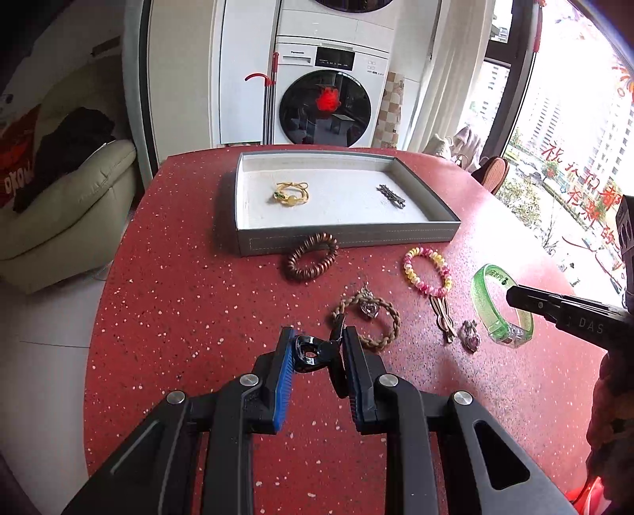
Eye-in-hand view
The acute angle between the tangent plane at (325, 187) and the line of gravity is 89°.
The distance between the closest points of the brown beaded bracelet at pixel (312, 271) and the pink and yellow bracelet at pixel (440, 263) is 80 millimeters.
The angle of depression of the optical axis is 45°.
